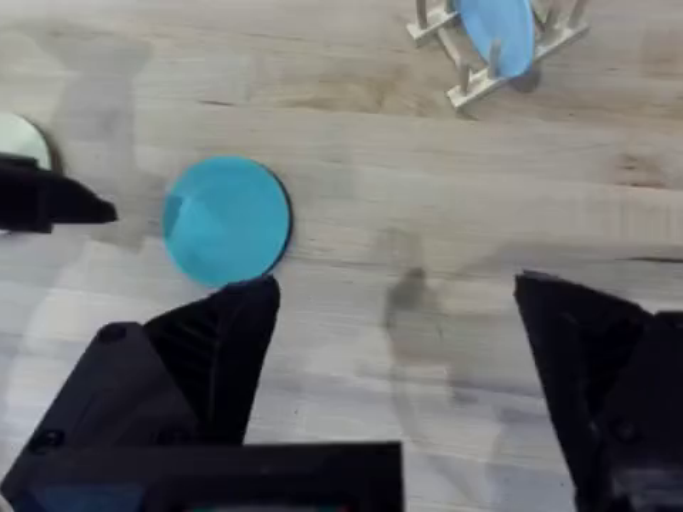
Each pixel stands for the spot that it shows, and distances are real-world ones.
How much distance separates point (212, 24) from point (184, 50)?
0.115 feet

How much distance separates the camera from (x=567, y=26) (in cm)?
40.1

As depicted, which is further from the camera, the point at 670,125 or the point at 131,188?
the point at 131,188

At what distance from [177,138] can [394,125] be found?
7.80 inches

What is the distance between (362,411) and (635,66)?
367mm

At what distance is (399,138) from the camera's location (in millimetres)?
444

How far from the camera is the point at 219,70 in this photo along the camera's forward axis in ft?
1.579

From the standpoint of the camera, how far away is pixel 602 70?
41.1cm

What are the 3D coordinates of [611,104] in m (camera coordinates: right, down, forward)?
(0.223, -0.126, 0.409)

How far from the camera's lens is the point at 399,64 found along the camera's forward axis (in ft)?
1.467

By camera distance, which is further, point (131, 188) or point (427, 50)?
point (131, 188)

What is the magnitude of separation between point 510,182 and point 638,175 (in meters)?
0.103

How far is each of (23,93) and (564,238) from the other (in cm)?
51.3

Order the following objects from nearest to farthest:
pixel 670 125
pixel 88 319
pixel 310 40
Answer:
pixel 670 125 < pixel 310 40 < pixel 88 319

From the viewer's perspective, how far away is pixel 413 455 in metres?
0.430

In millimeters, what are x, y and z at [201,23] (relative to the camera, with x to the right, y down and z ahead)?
(-127, -213, 487)

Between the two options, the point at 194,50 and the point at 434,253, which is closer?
the point at 434,253

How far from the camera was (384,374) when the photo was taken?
438 millimetres

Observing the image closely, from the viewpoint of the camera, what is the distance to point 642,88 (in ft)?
1.325

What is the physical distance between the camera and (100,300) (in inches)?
19.51

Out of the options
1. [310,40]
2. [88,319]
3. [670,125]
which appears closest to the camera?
[670,125]

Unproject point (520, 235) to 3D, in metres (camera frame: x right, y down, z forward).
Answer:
(0.148, -0.017, 0.420)

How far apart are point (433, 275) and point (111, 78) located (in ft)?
1.141
